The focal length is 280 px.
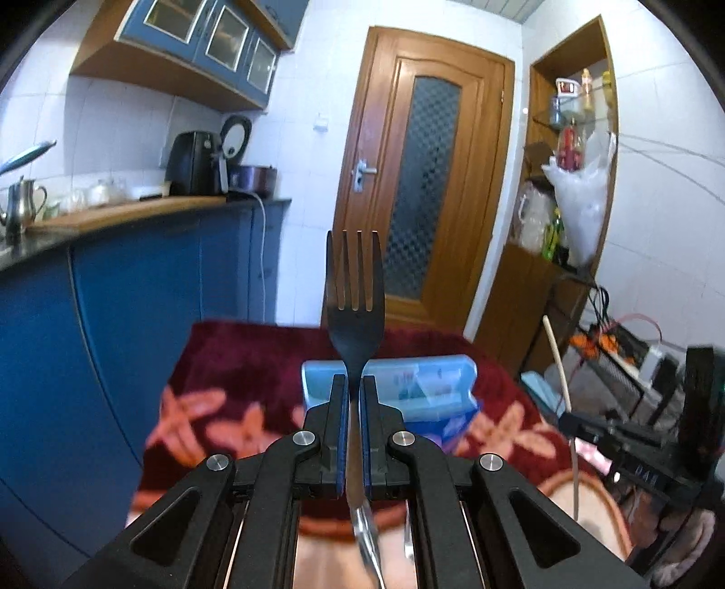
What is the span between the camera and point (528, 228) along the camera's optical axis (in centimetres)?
109.2

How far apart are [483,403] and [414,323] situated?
4.047 feet

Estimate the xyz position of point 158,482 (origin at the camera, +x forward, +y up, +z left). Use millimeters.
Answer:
(191, -176, 203)

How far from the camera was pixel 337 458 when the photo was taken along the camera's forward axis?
71mm

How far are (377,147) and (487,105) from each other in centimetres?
69.1

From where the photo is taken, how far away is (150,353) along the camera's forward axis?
0.60 metres

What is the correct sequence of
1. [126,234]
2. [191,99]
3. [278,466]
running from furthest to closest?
[191,99]
[126,234]
[278,466]

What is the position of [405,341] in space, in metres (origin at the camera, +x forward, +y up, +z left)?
(0.557, -0.064, -0.098)

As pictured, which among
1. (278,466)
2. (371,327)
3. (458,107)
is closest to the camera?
(278,466)

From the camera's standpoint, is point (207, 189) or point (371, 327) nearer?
point (371, 327)

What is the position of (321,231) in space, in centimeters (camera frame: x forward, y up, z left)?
(148.9, 43.2, 19.0)

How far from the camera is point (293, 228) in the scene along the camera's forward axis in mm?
1495

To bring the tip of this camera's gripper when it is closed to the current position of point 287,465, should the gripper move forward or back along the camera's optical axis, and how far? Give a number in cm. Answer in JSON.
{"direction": "back", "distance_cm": 6.8}

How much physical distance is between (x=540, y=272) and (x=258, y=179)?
1.31 m

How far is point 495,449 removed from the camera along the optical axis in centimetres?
31.3

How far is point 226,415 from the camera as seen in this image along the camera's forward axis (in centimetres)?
30.3

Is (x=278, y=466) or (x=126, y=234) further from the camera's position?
(x=126, y=234)

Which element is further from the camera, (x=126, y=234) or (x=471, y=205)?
(x=471, y=205)

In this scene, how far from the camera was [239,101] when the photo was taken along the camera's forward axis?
3.383 ft

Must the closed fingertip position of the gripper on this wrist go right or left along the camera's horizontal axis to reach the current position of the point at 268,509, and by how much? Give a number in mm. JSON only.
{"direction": "left", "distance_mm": 19}

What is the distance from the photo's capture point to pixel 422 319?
63.56 inches

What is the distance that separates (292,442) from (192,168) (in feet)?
3.72

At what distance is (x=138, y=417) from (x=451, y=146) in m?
1.74

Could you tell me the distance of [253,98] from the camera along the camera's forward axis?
1.05 metres

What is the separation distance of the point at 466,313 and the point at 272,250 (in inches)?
45.66

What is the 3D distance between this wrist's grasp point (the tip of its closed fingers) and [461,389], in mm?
233

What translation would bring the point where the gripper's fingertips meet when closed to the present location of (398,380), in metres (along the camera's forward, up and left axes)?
(0.166, -0.042, -0.046)
